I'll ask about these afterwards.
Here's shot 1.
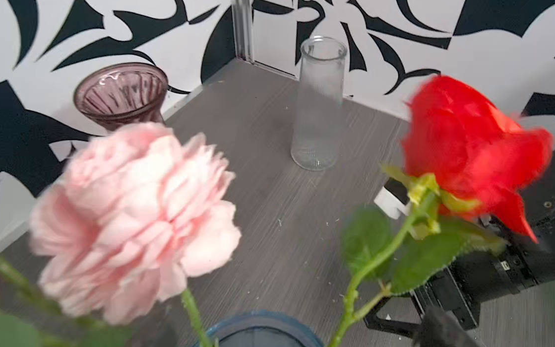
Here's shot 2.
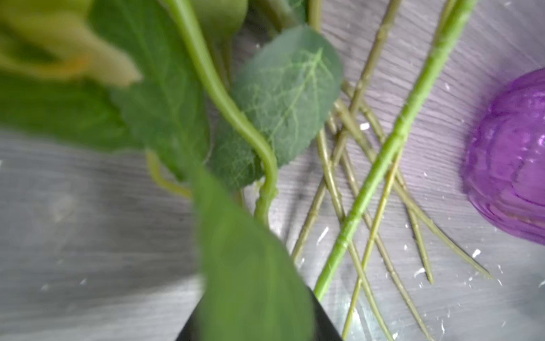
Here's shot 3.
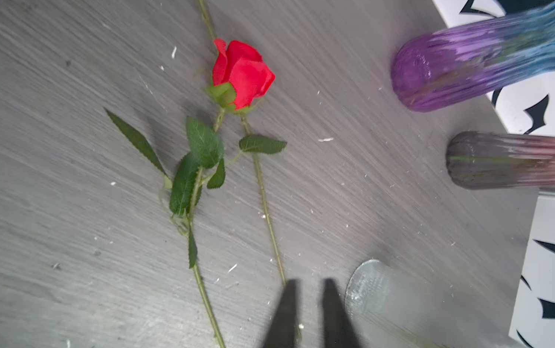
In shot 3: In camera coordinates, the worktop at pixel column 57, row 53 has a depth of 20.9 cm.
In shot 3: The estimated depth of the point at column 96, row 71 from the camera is 21.8 cm.
